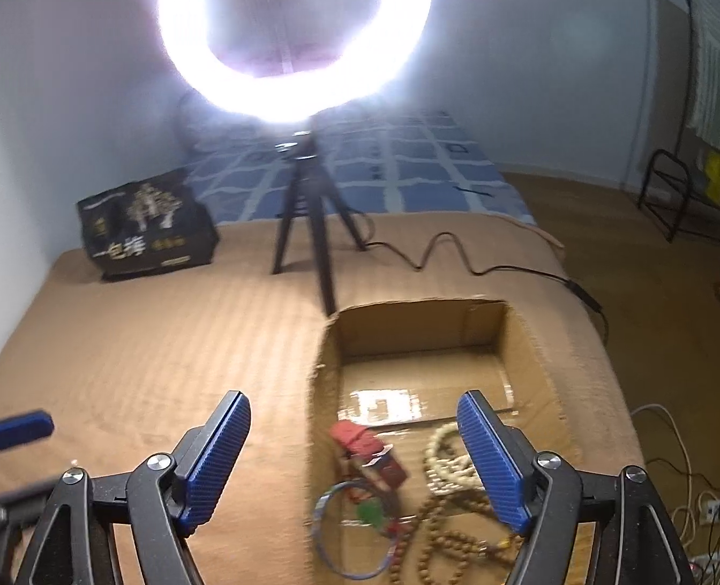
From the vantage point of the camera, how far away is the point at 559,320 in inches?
13.56

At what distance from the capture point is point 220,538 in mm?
190

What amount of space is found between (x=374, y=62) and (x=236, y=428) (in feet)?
0.921

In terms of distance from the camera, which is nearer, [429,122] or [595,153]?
[429,122]

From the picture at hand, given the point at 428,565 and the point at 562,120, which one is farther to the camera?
the point at 562,120

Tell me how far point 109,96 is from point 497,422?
1.079 m

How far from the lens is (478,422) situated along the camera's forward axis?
0.094m

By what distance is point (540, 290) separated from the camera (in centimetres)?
38.4

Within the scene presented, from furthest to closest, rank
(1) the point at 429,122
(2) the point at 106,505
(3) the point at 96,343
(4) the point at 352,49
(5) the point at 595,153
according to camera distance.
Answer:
(5) the point at 595,153 > (1) the point at 429,122 > (3) the point at 96,343 > (4) the point at 352,49 > (2) the point at 106,505

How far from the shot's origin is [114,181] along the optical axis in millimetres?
700

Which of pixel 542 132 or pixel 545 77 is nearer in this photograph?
pixel 545 77

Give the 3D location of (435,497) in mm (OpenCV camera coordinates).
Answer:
(57, 150, 204)

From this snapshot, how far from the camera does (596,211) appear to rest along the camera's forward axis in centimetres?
122.9

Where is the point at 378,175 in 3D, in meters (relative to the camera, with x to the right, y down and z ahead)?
(0.041, -0.258, 0.700)

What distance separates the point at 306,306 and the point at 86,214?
412mm

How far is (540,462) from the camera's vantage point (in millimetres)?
70

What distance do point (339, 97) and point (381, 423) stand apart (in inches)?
11.36

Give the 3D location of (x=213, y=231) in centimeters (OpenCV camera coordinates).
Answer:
(-23.2, -9.9, 48.4)

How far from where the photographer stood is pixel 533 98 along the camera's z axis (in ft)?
4.089

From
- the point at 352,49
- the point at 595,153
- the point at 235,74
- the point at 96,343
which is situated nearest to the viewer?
the point at 352,49

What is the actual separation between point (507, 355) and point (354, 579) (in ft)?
0.755

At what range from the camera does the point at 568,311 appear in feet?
1.170

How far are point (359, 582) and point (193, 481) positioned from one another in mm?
188
